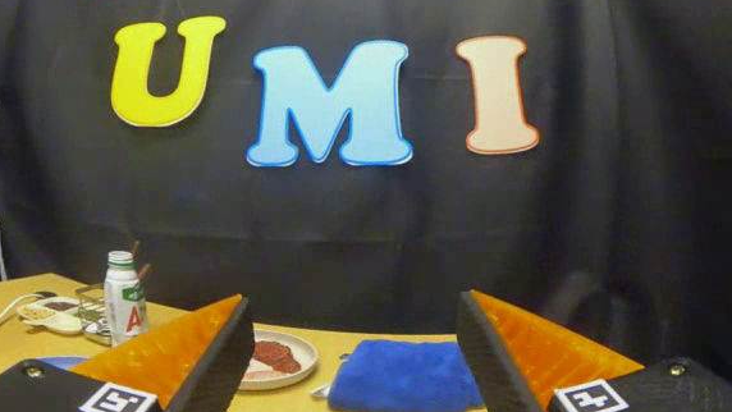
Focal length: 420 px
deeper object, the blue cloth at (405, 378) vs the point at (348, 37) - the point at (348, 37)
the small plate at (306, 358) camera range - 23.7 inches
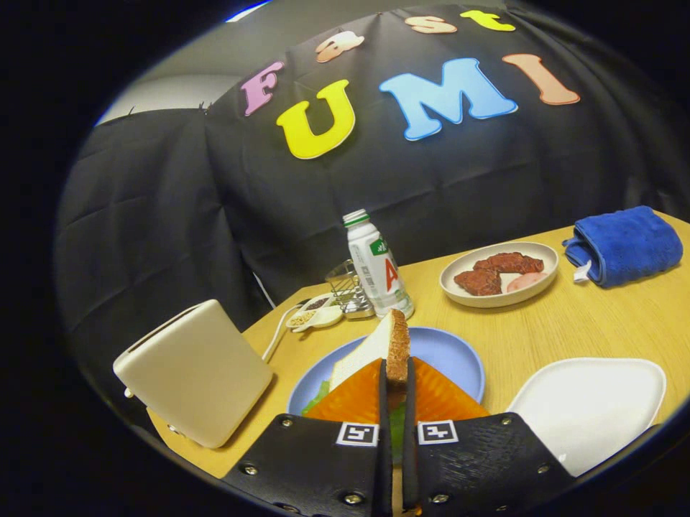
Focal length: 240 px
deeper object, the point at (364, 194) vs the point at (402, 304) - the point at (364, 194)
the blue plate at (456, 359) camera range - 7.8 inches
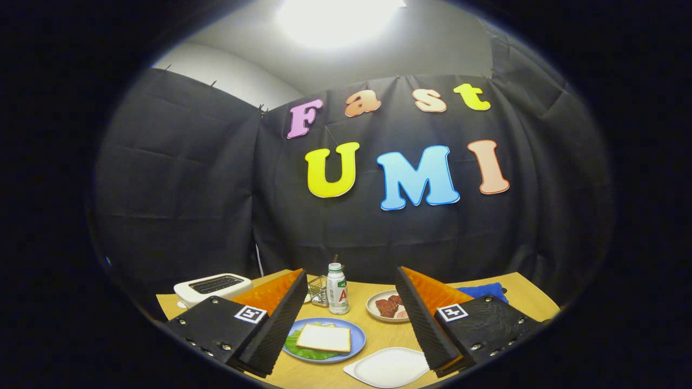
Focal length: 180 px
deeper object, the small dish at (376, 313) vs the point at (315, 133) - the point at (315, 133)
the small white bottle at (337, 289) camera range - 16.9 inches
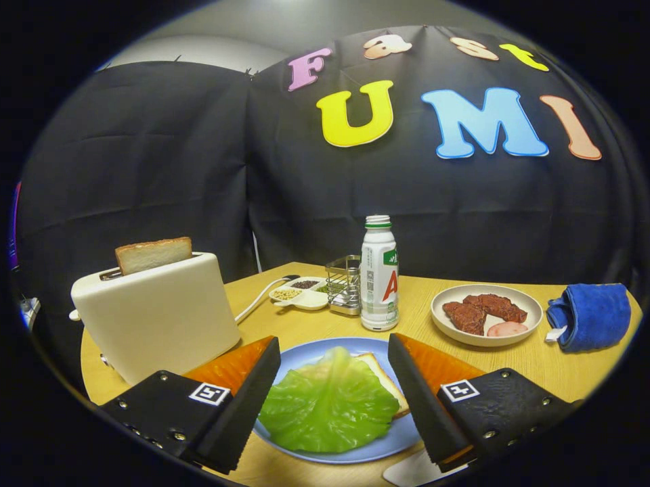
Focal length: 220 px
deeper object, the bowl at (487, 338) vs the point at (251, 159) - the point at (251, 159)
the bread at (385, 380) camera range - 6.8 inches
